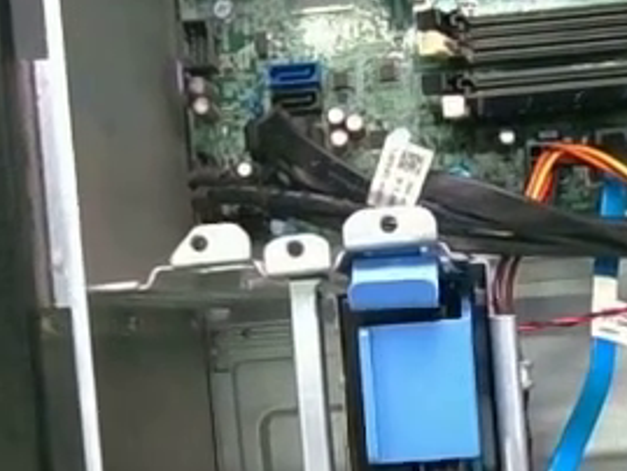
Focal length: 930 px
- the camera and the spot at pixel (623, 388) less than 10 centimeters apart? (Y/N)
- N
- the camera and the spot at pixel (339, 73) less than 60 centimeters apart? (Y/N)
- Y
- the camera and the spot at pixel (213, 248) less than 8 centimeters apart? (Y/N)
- N
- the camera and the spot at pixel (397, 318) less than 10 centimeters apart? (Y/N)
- N
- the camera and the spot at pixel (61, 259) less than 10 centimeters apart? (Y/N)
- N
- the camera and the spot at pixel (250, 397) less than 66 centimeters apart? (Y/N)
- Y
